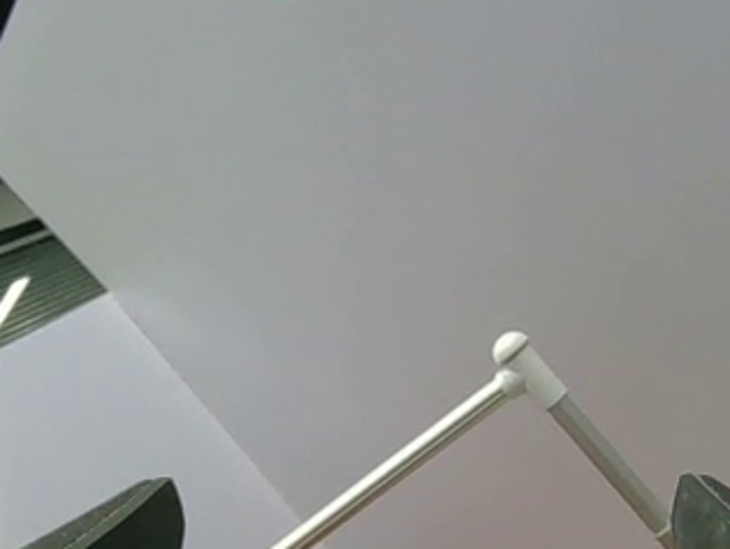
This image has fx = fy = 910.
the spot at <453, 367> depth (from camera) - 99.9 cm.
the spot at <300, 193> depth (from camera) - 103.1 cm.
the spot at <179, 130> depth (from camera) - 110.1 cm.
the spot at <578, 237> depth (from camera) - 85.9 cm.
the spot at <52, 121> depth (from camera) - 122.3 cm.
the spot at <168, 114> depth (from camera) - 110.1 cm.
